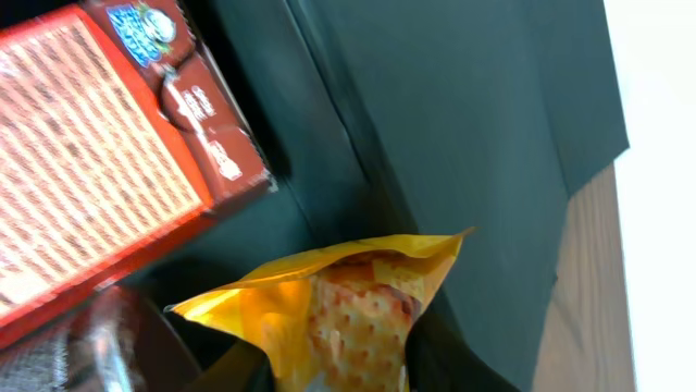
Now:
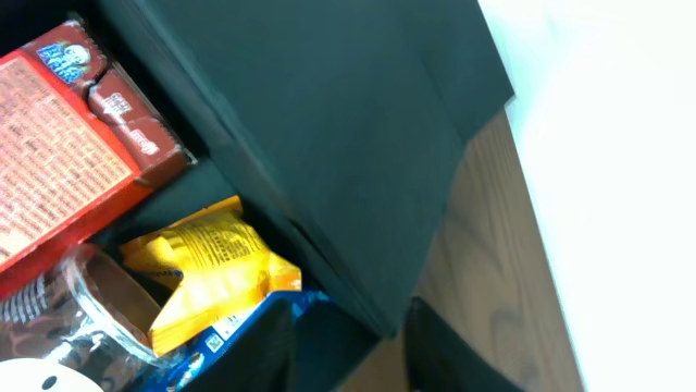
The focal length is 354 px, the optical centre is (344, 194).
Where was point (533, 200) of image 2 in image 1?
[627, 272]
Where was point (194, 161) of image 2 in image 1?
[274, 188]
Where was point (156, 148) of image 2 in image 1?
[237, 171]
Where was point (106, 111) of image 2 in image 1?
[181, 112]
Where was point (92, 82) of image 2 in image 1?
[171, 69]
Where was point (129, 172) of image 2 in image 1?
[198, 201]
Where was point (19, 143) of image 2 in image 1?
[58, 146]
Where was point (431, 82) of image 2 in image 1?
[548, 121]
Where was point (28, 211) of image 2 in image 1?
[52, 245]
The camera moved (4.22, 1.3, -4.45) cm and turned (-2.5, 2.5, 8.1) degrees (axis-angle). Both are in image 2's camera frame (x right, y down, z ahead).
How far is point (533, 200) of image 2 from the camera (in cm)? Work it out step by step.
In image 1: (627, 272)
Lens distortion: small
Without the rotation = (627, 272) rotated by (2.5, -2.5, -8.1) degrees = (608, 216)
Disparity in x = 608 − 533 = 75 px
Pixels from centre = 608 − 344 = 264 px
Depth = (focal length × move right − pixels from centre × move ahead) / disparity = (354 × 4.22 − 264 × (-4.45)) / 75 = (1493.88 − (-1174.8)) / 75 = 2668.68 / 75 = 35.6 cm
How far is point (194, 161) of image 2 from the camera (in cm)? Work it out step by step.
In image 1: (274, 188)
Lens distortion: small
Without the rotation = (274, 188) rotated by (2.5, -2.5, -8.1) degrees = (257, 184)
Disparity in x = 257 − 194 = 63 px
Pixels from centre = 257 − 344 = -87 px
Depth = (focal length × move right − pixels from centre × move ahead) / disparity = (354 × 4.22 − (-87) × (-4.45)) / 63 = (1493.88 − 387.15) / 63 = 1106.73 / 63 = 17.6 cm
